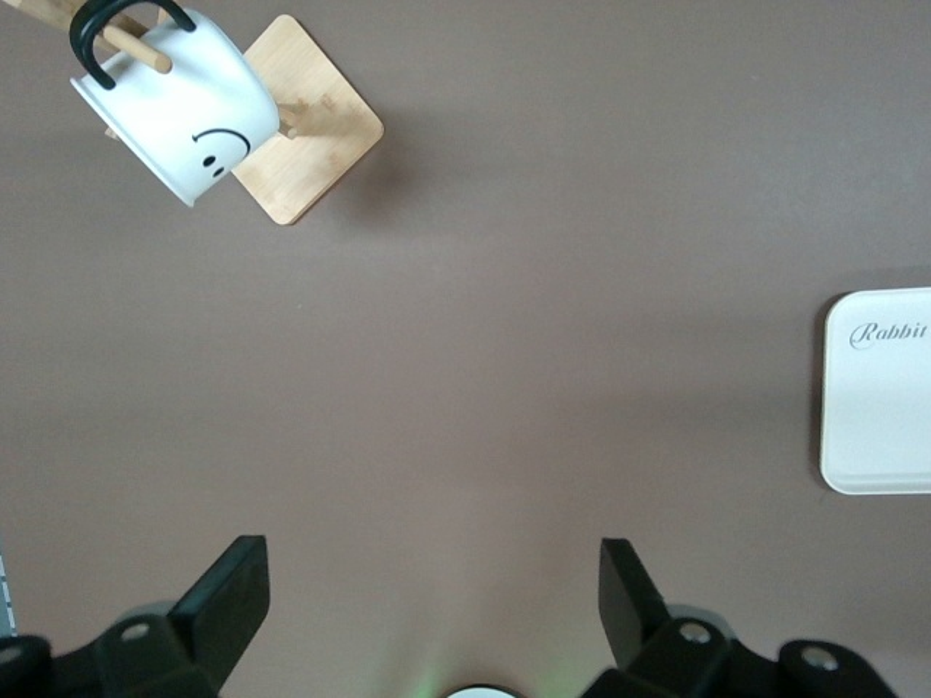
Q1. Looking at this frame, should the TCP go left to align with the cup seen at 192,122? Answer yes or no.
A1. yes

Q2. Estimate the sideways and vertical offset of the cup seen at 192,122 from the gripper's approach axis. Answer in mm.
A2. left by 155; up by 185

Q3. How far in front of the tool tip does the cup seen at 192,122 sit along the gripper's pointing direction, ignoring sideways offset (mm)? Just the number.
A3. 185

